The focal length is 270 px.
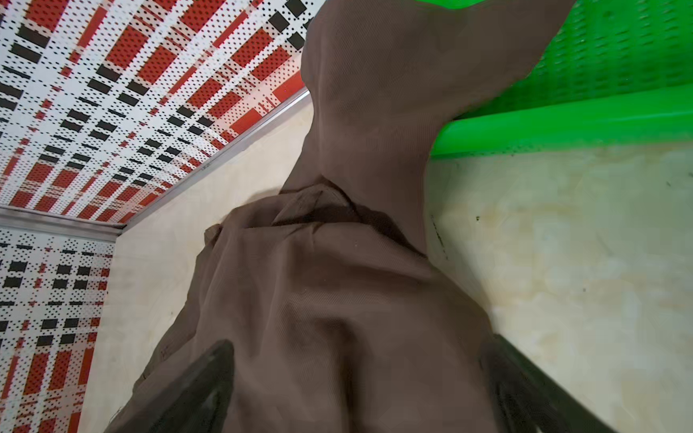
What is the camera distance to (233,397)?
0.226 meters

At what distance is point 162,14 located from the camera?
325mm

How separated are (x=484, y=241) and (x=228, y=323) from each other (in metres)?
0.227

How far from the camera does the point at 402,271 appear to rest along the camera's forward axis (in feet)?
0.625

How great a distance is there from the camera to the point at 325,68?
0.197 m

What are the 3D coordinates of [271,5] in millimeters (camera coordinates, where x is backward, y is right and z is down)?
(-334, -94, -248)

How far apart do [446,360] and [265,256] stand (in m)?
0.176

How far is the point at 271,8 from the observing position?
336mm

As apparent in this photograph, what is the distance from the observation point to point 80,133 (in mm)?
457

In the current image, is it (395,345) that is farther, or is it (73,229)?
(73,229)

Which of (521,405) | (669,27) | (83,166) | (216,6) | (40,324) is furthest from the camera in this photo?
(40,324)

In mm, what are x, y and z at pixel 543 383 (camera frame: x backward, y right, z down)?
(-70, 52, 41)

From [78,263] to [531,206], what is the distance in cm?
93.4

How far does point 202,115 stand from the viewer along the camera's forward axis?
47.0cm

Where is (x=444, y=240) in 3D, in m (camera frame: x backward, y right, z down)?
(-0.227, 0.084, 0.019)

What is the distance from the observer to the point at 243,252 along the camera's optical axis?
10.87 inches

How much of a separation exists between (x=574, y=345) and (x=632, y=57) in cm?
18.9

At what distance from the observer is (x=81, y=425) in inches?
20.58

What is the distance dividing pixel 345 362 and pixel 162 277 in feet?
1.485

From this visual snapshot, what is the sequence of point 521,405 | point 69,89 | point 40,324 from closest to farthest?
1. point 521,405
2. point 69,89
3. point 40,324

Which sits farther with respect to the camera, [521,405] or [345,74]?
[345,74]

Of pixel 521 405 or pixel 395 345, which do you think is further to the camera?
pixel 395 345

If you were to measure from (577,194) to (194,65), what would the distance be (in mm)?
472
